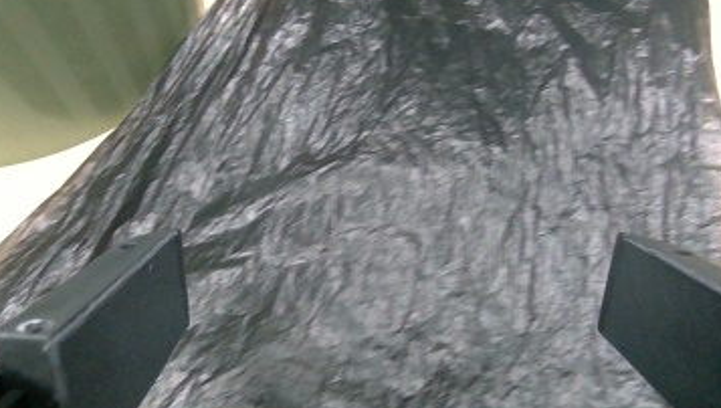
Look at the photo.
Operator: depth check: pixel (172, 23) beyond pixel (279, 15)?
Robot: No
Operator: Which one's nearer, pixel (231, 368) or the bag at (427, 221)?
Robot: pixel (231, 368)
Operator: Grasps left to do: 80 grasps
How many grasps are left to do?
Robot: There are 80 grasps left to do.
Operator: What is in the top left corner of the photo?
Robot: It is a smooth olive-green surface with a curved lower edge.
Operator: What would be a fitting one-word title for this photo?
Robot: Wrinkles
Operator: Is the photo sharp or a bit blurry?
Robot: The photo is a bit blurry, with soft detail throughout.
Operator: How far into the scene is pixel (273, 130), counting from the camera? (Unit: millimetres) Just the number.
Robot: 178
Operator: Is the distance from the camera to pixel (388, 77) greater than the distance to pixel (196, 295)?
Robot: Yes
